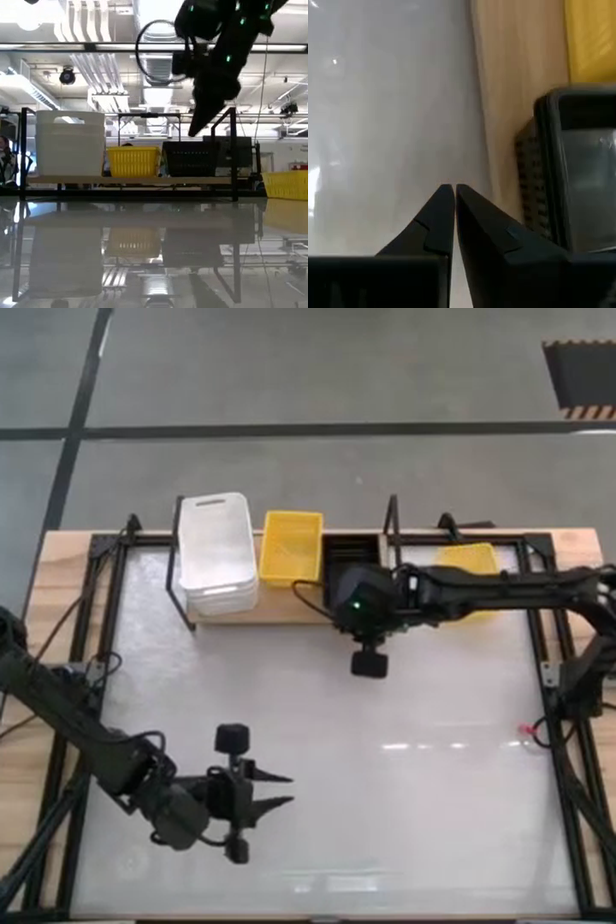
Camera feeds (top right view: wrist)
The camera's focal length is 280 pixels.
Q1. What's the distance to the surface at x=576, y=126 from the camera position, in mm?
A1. Approx. 221 millimetres.

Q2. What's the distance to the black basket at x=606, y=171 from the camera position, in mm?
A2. Approx. 241 millimetres.

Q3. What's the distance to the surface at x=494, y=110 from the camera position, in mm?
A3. Approx. 208 millimetres.

